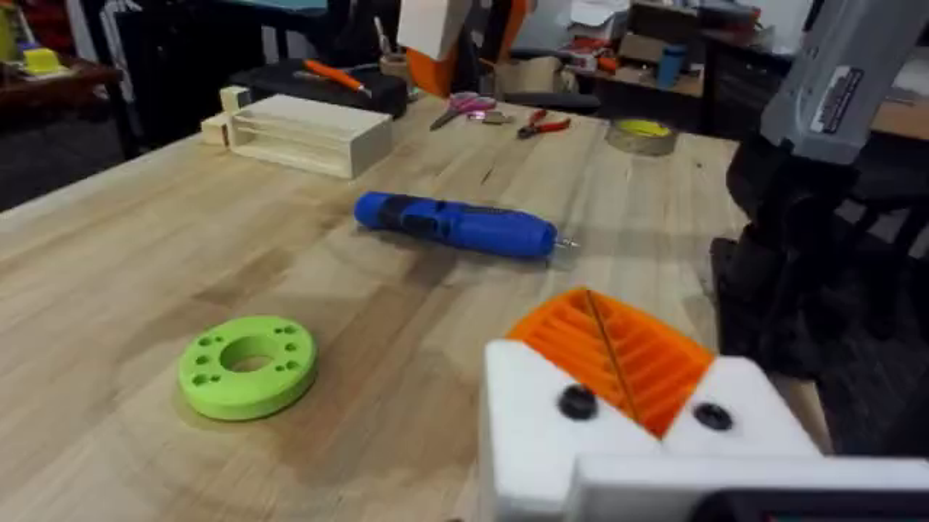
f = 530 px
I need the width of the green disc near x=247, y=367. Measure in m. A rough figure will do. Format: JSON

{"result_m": 0.09}

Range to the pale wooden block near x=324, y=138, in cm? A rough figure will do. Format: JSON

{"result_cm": 66}

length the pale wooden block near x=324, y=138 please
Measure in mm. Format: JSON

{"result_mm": 208}

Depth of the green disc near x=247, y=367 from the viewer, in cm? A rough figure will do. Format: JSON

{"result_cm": 38}

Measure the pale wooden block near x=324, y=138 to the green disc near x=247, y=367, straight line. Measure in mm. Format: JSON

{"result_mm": 364}

